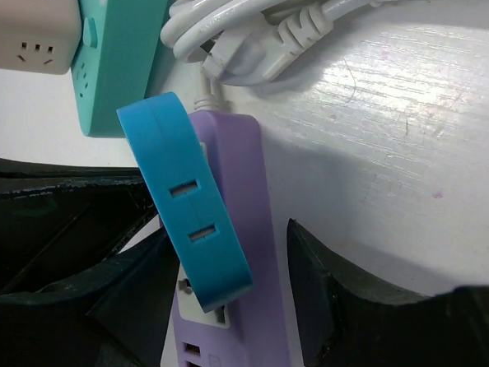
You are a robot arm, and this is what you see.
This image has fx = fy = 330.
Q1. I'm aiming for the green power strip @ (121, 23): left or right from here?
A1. Looks like left.

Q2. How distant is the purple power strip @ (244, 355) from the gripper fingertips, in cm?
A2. Something like 5.3cm.

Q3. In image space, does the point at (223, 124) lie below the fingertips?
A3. No.

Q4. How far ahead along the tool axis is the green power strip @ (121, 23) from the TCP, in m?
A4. 0.073m or so.

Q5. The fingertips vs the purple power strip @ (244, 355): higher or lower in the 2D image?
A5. The fingertips are higher in the 2D image.

